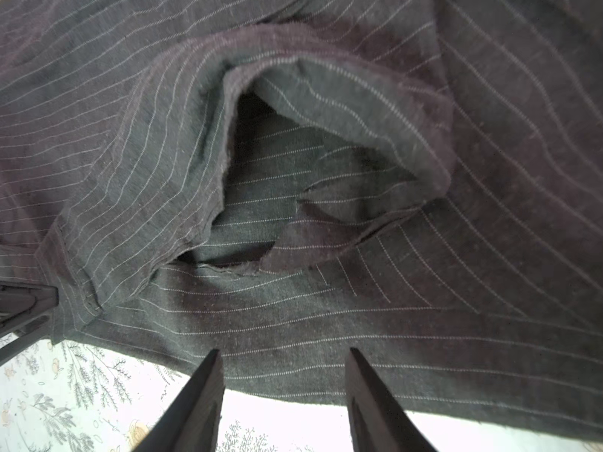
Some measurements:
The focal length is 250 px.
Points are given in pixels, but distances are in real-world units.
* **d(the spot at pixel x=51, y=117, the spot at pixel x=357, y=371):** 31.8 cm.
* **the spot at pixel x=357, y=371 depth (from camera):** 8.2 cm.
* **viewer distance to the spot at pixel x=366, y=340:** 13.2 cm.
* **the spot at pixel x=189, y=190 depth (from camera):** 15.3 cm.
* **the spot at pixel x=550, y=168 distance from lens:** 10.9 cm.
